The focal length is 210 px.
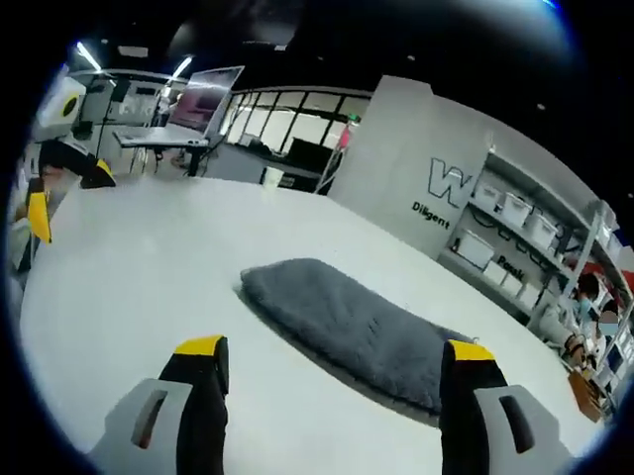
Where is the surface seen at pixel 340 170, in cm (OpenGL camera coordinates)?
(16.1, 107.9, -279.2)

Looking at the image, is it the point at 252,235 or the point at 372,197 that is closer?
the point at 252,235

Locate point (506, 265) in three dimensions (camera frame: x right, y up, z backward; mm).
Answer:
(2119, -213, -1827)

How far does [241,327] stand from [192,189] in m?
0.470

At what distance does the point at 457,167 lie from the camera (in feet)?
6.816

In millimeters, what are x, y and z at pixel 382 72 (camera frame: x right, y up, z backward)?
(806, 2619, -2236)

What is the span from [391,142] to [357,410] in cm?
284.3

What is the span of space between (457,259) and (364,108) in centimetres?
301.7

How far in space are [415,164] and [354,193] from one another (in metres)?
0.924

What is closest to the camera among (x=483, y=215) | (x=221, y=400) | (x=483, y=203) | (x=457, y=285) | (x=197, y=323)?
(x=221, y=400)

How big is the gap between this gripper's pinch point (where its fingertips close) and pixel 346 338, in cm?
10.1

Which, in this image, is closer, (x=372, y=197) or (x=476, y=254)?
(x=476, y=254)

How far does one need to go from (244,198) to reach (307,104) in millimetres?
4354

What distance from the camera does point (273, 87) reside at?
4.047 metres

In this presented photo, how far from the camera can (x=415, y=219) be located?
246.8cm

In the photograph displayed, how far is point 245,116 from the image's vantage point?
496.0cm

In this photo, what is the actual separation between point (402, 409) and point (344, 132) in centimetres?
288.1

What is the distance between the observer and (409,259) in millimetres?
709

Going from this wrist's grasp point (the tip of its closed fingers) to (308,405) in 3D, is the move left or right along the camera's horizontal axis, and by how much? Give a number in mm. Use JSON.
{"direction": "left", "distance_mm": 29}

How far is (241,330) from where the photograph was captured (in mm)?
193

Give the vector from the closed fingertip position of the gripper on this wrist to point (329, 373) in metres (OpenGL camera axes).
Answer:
(-0.011, -0.073, -0.060)

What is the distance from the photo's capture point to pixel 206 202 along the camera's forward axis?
0.443 m

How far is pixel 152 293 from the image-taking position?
0.165m

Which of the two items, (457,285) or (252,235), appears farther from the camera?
(457,285)

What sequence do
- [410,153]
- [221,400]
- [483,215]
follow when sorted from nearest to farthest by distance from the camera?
1. [221,400]
2. [483,215]
3. [410,153]

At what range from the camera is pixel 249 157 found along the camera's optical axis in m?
2.149

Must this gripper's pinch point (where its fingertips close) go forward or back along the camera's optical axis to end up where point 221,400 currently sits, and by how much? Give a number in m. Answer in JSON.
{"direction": "back", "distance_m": 0.062}
